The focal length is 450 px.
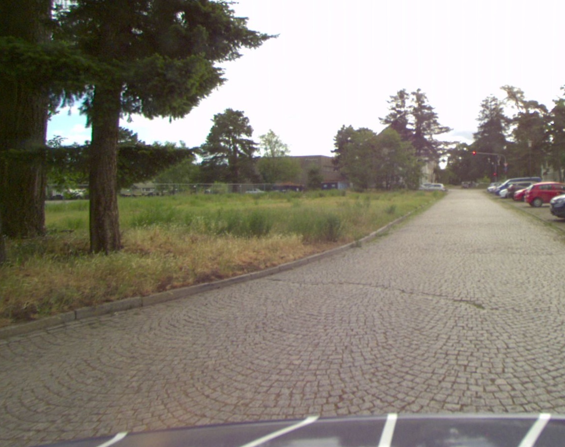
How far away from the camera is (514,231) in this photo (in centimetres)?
1383

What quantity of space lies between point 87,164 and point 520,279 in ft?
25.5

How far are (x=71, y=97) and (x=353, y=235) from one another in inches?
313

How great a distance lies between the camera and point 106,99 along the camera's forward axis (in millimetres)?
7306

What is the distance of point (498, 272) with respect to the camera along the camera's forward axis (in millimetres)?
7744

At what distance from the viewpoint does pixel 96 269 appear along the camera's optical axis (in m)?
8.02

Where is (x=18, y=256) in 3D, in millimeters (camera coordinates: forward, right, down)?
(9459, -4401, 516)

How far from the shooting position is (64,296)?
7270mm

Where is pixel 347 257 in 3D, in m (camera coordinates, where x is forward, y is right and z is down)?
(11.21, 1.71, 0.82)

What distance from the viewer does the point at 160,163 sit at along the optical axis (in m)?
9.93

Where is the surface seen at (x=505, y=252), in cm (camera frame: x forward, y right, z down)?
(972, 524, 71)

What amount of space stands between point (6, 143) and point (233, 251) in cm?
475

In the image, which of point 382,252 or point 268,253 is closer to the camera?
point 268,253

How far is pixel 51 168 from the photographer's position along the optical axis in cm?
931

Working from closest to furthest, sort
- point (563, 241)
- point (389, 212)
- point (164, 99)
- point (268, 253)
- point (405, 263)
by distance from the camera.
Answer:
1. point (164, 99)
2. point (405, 263)
3. point (268, 253)
4. point (563, 241)
5. point (389, 212)

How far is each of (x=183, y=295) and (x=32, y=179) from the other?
189 inches

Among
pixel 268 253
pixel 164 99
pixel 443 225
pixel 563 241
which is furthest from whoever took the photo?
pixel 443 225

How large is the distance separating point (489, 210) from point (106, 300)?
812 inches

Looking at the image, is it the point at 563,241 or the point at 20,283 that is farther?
the point at 563,241

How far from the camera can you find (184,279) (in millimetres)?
8486

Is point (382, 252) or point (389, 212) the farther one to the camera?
point (389, 212)

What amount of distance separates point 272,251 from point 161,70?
15.6ft

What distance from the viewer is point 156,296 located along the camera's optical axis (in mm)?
7668
